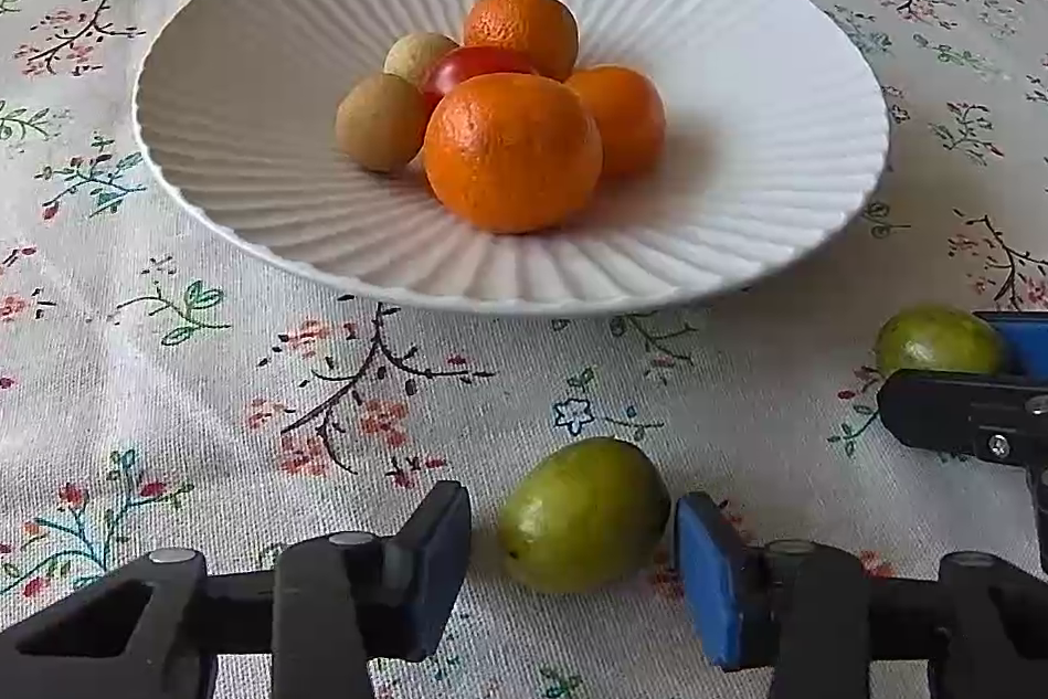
Please work out how wide the green round fruit seen at x=581, y=520 is. [mm] Answer: 32
How far apart are the green round fruit seen at x=581, y=520 and the white ribbed bowl seen at x=771, y=102 in real space, point to point (mm)? Answer: 148
Camera-to-white ribbed bowl range (mm)? Answer: 234
